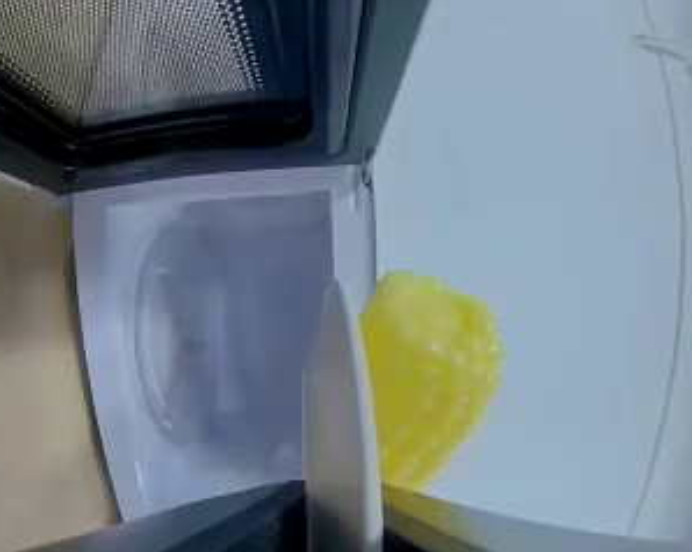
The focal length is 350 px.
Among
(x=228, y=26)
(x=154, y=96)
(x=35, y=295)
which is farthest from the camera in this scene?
(x=35, y=295)

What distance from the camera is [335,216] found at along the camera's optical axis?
236mm

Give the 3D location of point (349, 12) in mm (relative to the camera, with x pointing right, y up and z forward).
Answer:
(3, 86, 102)

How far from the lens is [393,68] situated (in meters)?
0.130

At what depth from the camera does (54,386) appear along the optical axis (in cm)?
19.9

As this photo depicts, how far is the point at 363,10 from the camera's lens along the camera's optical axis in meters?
0.100

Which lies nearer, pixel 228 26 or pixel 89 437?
pixel 228 26

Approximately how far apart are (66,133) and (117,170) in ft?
0.134

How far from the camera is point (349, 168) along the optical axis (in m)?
0.223

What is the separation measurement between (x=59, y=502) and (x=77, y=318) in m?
0.146

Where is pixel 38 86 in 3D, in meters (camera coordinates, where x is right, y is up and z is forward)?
(-0.130, 0.086, 0.110)

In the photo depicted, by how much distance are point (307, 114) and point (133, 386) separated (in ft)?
0.763

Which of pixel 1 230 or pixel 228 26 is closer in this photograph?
pixel 228 26

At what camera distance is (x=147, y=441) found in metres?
0.250

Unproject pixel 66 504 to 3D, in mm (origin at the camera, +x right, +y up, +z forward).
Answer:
(-209, -171, 183)

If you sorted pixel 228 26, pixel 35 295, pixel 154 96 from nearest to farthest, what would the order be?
1. pixel 228 26
2. pixel 154 96
3. pixel 35 295

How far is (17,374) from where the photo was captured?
164 mm

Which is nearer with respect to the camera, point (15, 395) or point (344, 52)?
point (344, 52)

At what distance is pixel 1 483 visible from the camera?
13.1 cm

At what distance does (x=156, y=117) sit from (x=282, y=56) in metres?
0.078

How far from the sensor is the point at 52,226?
212 mm

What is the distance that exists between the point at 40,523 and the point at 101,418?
92 mm

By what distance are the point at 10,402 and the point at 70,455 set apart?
3.03 inches
